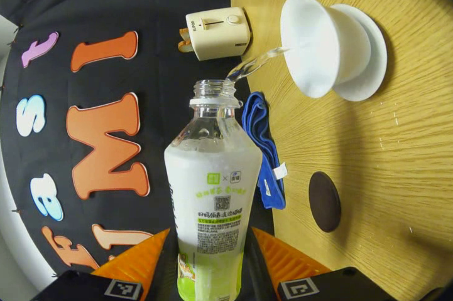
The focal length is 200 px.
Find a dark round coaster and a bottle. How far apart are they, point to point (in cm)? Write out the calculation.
Dark round coaster: pixel (325, 199), depth: about 22.3 cm
Bottle: pixel (213, 155), depth: about 9.3 cm
Difference in the image plane: about 16.7 cm
Depth difference = 22.3 - 9.3 = 13.0 cm
Distance = sqrt(difference in the image plane^2 + depth difference^2) = sqrt(16.7^2 + 13.0^2) = 21.2 cm
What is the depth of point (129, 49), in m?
0.628
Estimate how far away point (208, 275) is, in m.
0.108
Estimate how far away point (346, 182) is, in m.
0.168
